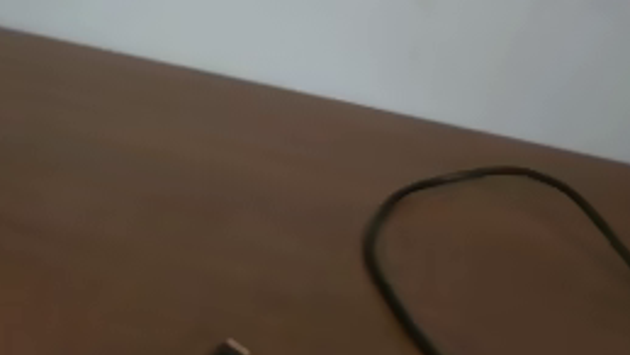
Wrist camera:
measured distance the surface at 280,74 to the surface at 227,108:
0.07 m
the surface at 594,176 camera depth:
0.60 m
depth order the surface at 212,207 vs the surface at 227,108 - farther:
The surface at 227,108
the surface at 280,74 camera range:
0.66 m
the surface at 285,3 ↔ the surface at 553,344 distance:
0.35 m
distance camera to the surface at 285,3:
0.63 m
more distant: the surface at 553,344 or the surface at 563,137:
The surface at 563,137
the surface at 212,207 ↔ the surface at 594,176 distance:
0.29 m
